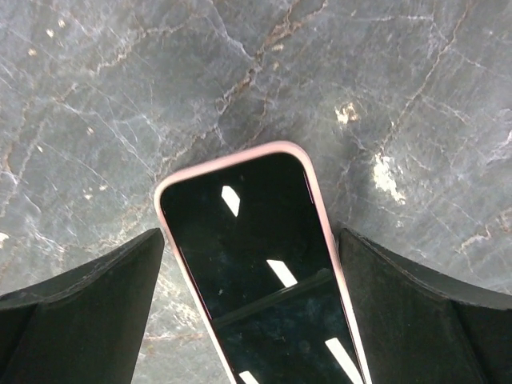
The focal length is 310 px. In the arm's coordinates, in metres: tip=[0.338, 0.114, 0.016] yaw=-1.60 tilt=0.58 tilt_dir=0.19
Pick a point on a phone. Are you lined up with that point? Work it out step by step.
Phone: at (264, 273)
Spot straight below the gripper: (250, 236)
Gap right in the image ~ 0.007 m
Gap up in the image ~ -0.019 m
Image right, in the arm's axes = (cos(yaw), sin(yaw)) = (cos(-1.60), sin(-1.60)) = (-0.029, -1.000)
Image up, in the arm's axes = (-sin(yaw), cos(yaw)) = (1.000, -0.029)
Move = gap right * image right + gap up * image up = 0.007 * (-0.029, -1.000) + (-0.019) * (1.000, -0.029) = (-0.019, -0.006) m
New position = tip + move = (0.338, 0.114) + (-0.019, -0.006) = (0.319, 0.108) m
Length of the move = sqrt((-0.019)**2 + (-0.006)**2) = 0.01992 m
Lined up (within 0.02 m)? 0.01992 < 0.02, so yes
